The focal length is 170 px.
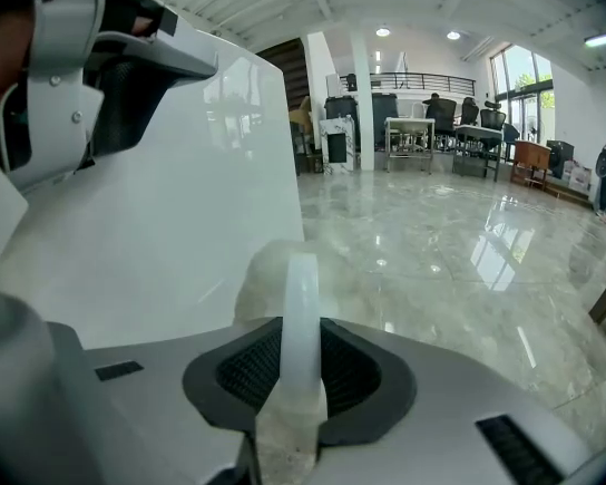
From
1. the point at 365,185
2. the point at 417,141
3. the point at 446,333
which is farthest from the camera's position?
the point at 417,141

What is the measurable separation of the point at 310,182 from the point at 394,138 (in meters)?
1.844

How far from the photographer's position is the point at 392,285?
447mm

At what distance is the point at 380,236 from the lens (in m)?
0.696

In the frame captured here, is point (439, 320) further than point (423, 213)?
No

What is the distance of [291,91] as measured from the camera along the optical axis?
350.1 centimetres

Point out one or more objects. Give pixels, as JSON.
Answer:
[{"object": "bathtub", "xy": [202, 181]}, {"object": "handle", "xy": [301, 303]}]

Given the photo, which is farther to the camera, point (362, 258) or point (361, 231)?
point (361, 231)

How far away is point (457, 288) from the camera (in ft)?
1.258

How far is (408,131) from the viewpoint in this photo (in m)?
2.005

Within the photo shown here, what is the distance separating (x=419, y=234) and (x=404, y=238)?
8.4cm

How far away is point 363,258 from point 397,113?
120.93 inches

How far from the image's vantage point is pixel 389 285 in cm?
44.8

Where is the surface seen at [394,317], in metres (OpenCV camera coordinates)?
(0.219, 0.180, 0.358)

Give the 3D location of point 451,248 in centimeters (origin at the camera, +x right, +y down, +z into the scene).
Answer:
(59.1, 2.6, 54.5)

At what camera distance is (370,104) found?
80.95 inches

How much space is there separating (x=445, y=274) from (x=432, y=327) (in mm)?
219

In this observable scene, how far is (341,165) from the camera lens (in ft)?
7.715
